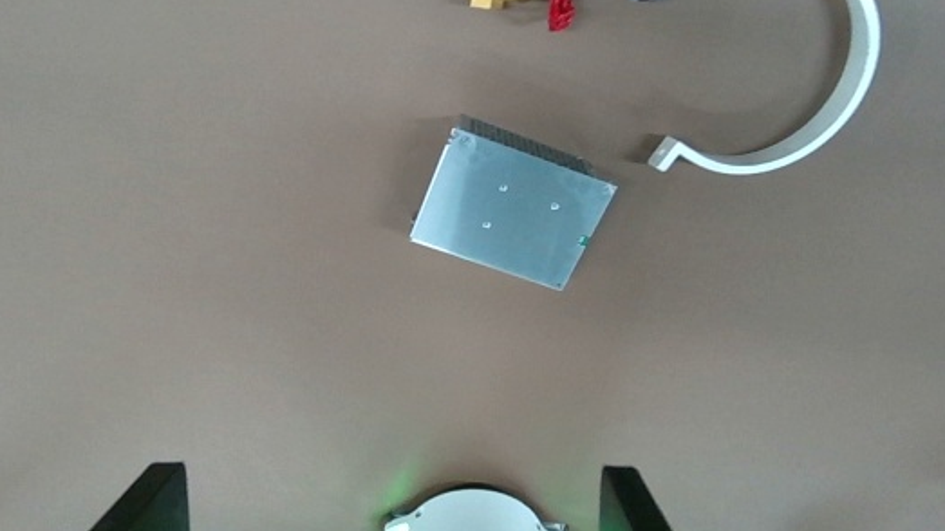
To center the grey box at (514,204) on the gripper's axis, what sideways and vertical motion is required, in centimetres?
6.7 centimetres right, 5.6 centimetres up

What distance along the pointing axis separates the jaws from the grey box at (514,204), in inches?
14.6 inches

